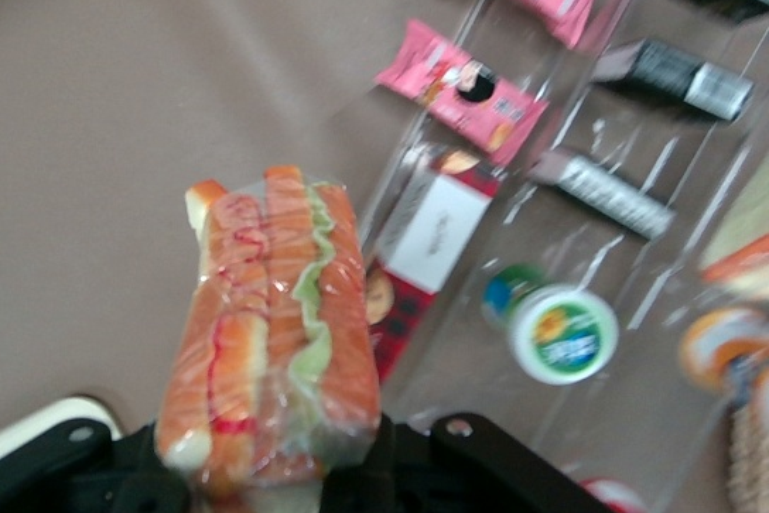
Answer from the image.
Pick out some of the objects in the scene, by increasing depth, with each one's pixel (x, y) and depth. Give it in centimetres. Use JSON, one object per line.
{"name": "white round container", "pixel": [559, 334], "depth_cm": 31.1}
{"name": "black small box", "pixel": [666, 72], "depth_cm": 32.1}
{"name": "red and white box", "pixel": [429, 229], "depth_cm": 36.7}
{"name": "pink snack packet", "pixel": [460, 91], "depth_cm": 40.4}

